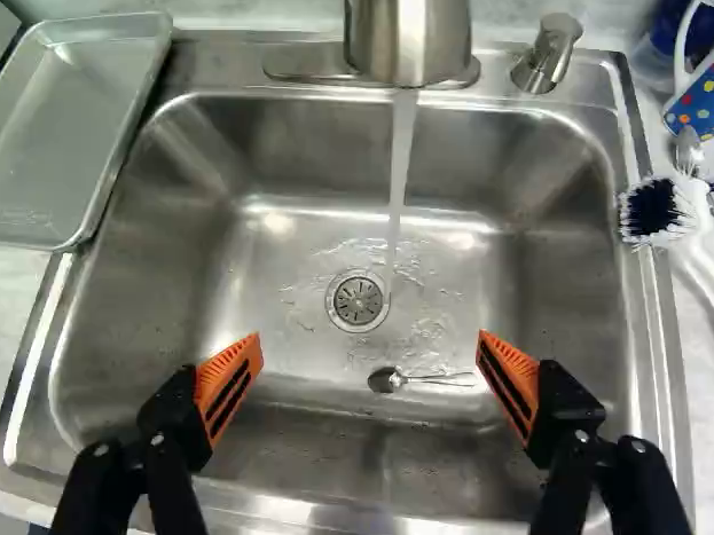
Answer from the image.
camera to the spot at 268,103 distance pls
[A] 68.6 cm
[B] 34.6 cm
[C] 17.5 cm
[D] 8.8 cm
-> B
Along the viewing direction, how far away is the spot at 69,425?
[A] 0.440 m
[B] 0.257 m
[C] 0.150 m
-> B
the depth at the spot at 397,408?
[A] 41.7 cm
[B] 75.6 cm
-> A
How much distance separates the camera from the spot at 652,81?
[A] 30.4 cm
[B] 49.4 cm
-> A
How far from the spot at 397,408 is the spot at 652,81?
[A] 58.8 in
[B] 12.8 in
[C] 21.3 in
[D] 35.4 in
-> C
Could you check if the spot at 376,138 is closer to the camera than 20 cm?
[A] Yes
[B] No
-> B
